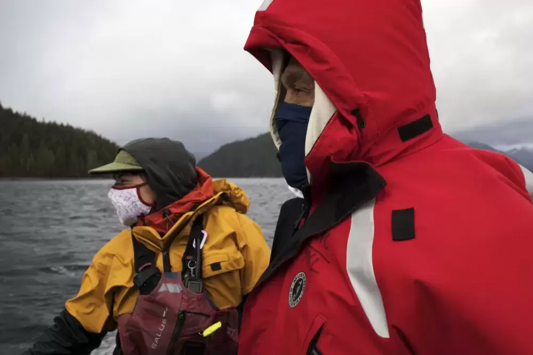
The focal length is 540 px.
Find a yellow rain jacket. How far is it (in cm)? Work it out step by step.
Position in the image: (217, 248)
Endpoints: (65, 304), (259, 228)
Apparent size = √((259 - 65)² + (304 - 228)²) = 208 px
True size ≈ 59.1 cm
Depth = focal length × true size / apparent size = 540 × 59.1 / 208 = 153.4 cm
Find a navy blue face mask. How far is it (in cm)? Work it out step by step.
Position in the image: (293, 141)
Endpoints: (291, 104), (295, 188)
Apparent size = √((295 - 291)² + (188 - 104)²) = 84 px
True size ≈ 15.4 cm
Depth = focal length × true size / apparent size = 540 × 15.4 / 84 = 99.0 cm
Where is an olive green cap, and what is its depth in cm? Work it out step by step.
Position in the image: (119, 165)
Endpoints: (89, 172), (136, 161)
Apparent size = √((136 - 89)² + (172 - 161)²) = 48 px
True size ≈ 14.2 cm
Depth = focal length × true size / apparent size = 540 × 14.2 / 48 = 159.8 cm
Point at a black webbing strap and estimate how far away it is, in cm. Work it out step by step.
Position in the image: (193, 256)
Endpoints: (191, 290), (198, 215)
Apparent size = √((198 - 191)² + (290 - 215)²) = 75 px
True size ≈ 20.8 cm
Depth = focal length × true size / apparent size = 540 × 20.8 / 75 = 149.8 cm
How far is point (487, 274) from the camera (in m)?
0.737
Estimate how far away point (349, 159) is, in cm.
89.8
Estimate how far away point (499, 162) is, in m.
0.840
